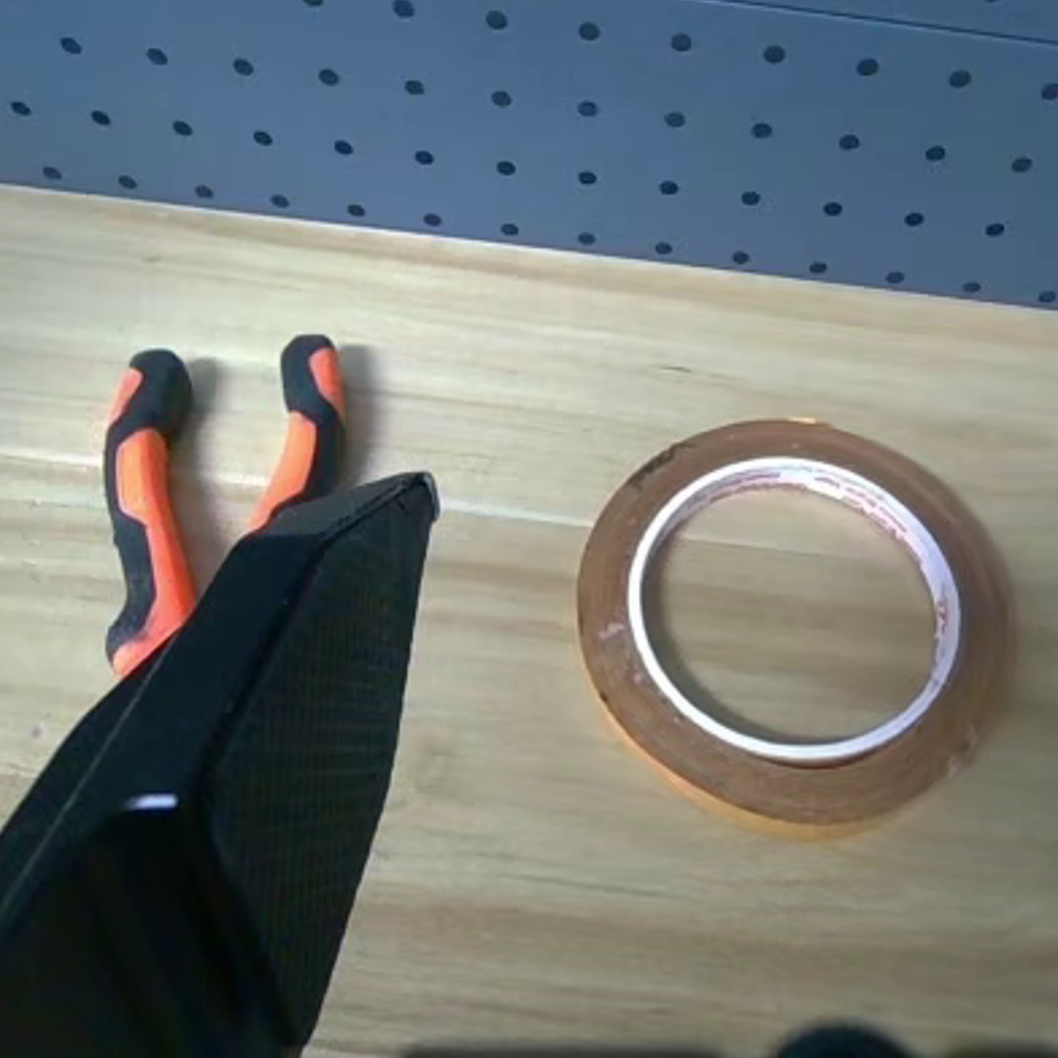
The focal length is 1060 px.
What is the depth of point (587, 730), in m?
0.238
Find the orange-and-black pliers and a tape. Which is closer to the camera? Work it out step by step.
Orange-and-black pliers: pixel (155, 398), depth ≈ 26.9 cm
Tape: pixel (789, 786), depth ≈ 23.0 cm
Compare the depths: 23.0 < 26.9
Closer to the camera: tape
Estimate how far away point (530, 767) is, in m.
0.231
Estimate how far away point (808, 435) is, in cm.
29.0
